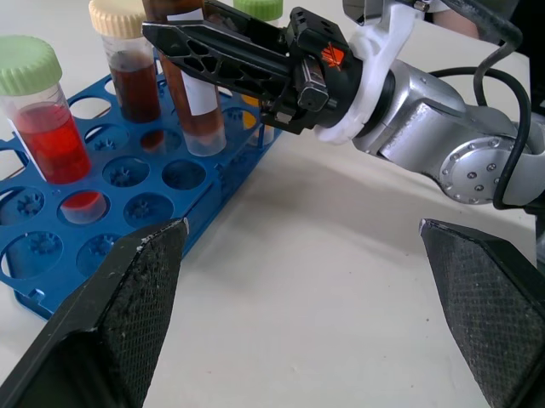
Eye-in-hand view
Point (x=401, y=192) sits 29.3 centimeters from the camera.
The picture puts the red tube at (x=50, y=127) at a depth of 17.2 centimeters.
In camera coordinates, point (x=112, y=353) has a depth of 5.9 centimeters.
Point (x=55, y=87) and the dark brown test tube at (x=193, y=95) differ in depth, and the closer of them is point (x=55, y=87).
Seen from the camera, point (x=459, y=308) lies at a depth of 8.2 centimeters.
The real-world distance between the red tube at (x=50, y=127) and the dark brown test tube at (x=193, y=95) is approximately 7.6 centimeters.
distance from point (x=112, y=353) to point (x=35, y=198) is roughly 18.2 centimeters
Measured point to point, point (x=29, y=268) and point (x=273, y=295) are 14.2 centimeters apart.
